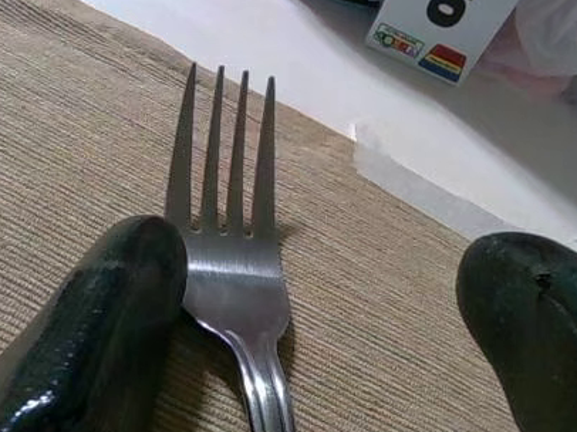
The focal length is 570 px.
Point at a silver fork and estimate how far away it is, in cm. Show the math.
Position in the image: (238, 300)
Opposite edges: (195, 318), (289, 309)
Span in the image = sqrt((289 - 195)^2 + (318 - 309)^2) = 94 px
Real span ≈ 1.9 cm
Depth = focal length * real span / span in the image = 570 * 1.9 / 94 = 11.5 cm
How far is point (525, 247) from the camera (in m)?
0.088
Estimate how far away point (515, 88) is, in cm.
26.0
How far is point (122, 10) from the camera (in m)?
0.189
